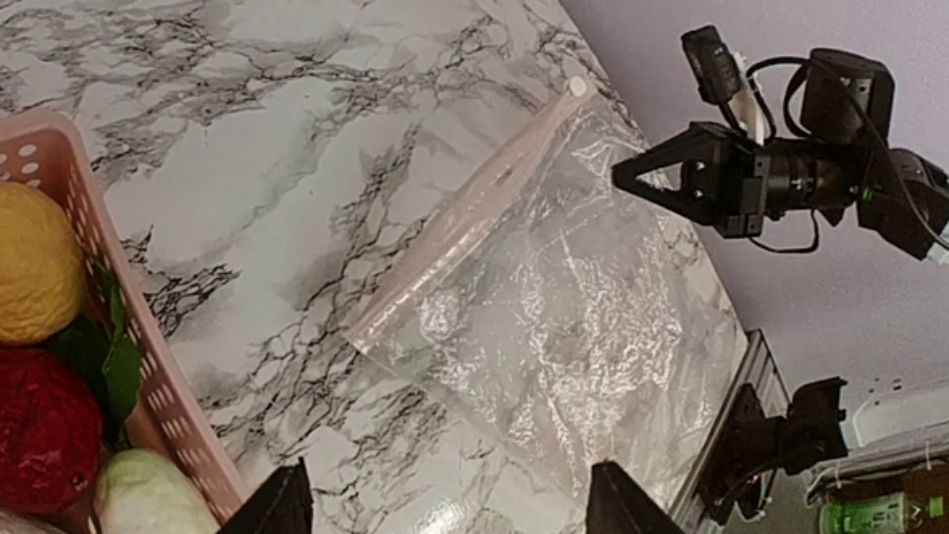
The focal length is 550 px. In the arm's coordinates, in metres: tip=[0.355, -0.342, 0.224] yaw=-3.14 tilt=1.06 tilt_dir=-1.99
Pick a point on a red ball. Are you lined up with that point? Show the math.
Red ball: pixel (21, 415)
Going straight down, the gripper lands at: (209, 470)
Error right in the picture ≈ -0.093 m
Error up in the picture ≈ 0.008 m
Picture right, in the arm's axes = (cos(yaw), sin(yaw)) = (cos(-3.14), sin(-3.14)) = (-1.000, -0.002)
Picture up, in the arm's axes = (-sin(yaw), cos(yaw)) = (0.002, -1.000)
Move = error right × picture right + error up × picture up = -0.093 × (-1.000, -0.002) + 0.008 × (0.002, -1.000) = (0.093, -0.008) m
New position = tip + move = (0.355, -0.342) + (0.093, -0.008) = (0.448, -0.350) m
Distance to move = √(0.093² + (-0.008)²) = 0.093 m
Lined up (within 0.02 m)? 0.093 ≥ 0.02, so no
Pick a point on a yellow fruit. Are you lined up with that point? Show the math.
Yellow fruit: pixel (18, 254)
Going straight down, the gripper lands at: (209, 470)
Error right in the picture ≈ -0.108 m
Error up in the picture ≈ 0.069 m
Picture right, in the arm's axes = (cos(yaw), sin(yaw)) = (cos(-3.14), sin(-3.14)) = (-1.000, -0.002)
Picture up, in the arm's axes = (-sin(yaw), cos(yaw)) = (0.002, -1.000)
Move = error right × picture right + error up × picture up = -0.108 × (-1.000, -0.002) + 0.069 × (0.002, -1.000) = (0.108, -0.069) m
New position = tip + move = (0.355, -0.342) + (0.108, -0.069) = (0.463, -0.411) m
Distance to move = √(0.108² + (-0.069)²) = 0.128 m
Lined up (within 0.02 m)? 0.128 ≥ 0.02, so no
